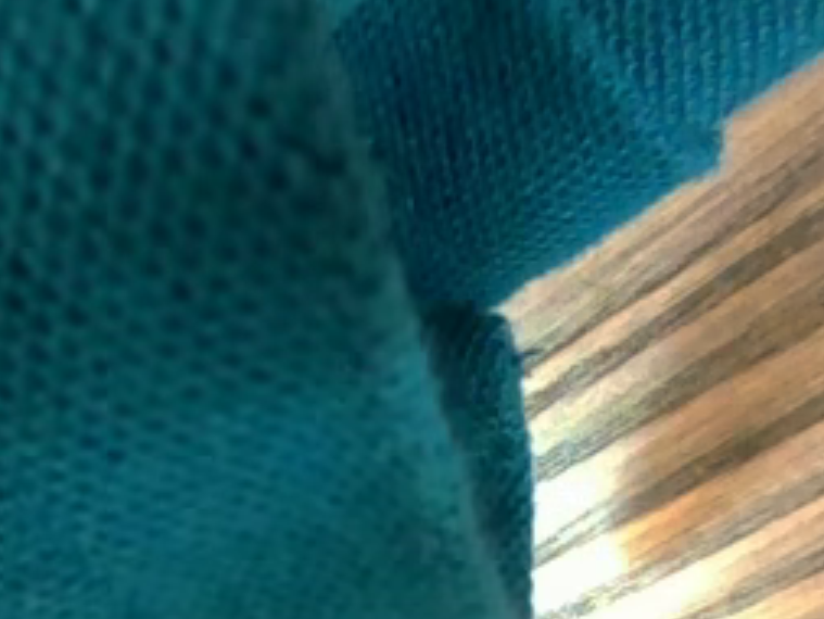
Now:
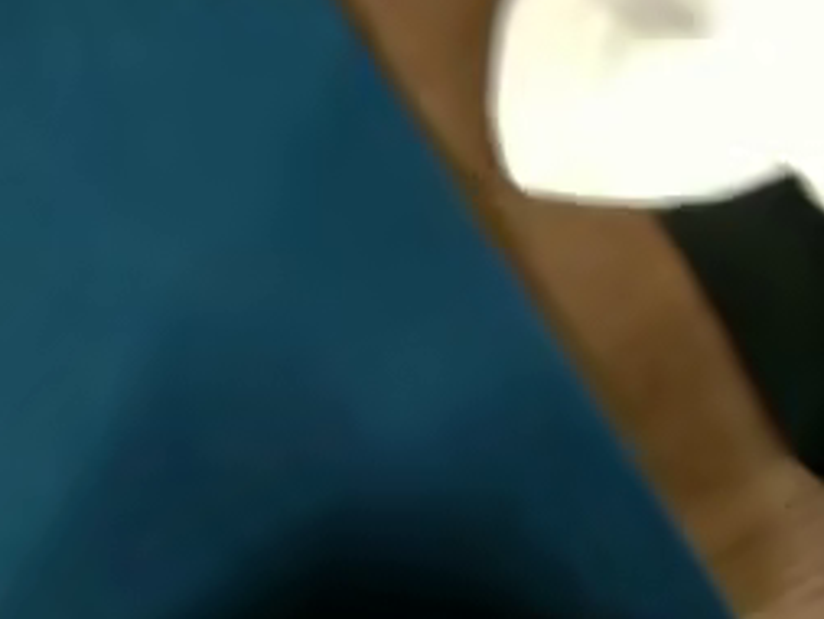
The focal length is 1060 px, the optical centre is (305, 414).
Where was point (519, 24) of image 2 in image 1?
out of view
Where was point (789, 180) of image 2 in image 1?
out of view
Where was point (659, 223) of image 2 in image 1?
out of view
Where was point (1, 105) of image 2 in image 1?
out of view
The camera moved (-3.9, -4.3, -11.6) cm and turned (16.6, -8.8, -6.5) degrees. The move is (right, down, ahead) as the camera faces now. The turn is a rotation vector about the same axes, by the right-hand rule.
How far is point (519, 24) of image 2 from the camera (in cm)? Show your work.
In image 1: out of view, so can't triangulate
Depth by eye ≈ 16.5 cm
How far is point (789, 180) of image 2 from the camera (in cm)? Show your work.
In image 1: out of view, so can't triangulate
Depth by eye ≈ 16.4 cm
